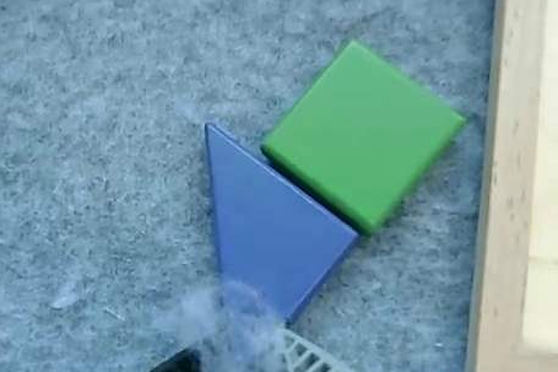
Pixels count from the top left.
If I stand where the camera is, which way do I move my hand to go from the green square at <367, 129> to the flat-lying dark blue triangle at <280, 242>, left or right?
left
Which way, rightward or leftward in the camera's view, must the green square at <367, 129> be slid to knock into the flat-lying dark blue triangle at <280, 242>?
leftward
